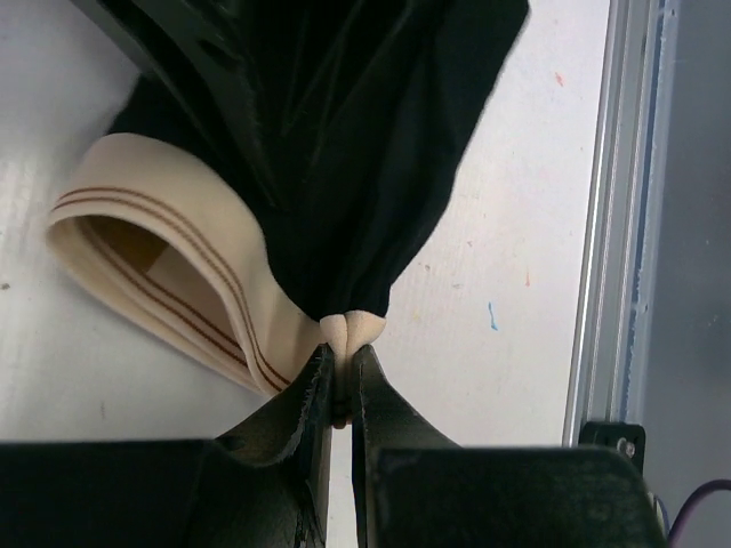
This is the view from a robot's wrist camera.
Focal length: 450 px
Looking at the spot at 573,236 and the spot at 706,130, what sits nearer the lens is the spot at 573,236.
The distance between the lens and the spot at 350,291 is 14.2 cm.
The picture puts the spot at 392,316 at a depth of 20.4 cm.
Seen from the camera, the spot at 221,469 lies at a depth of 3.7 cm.
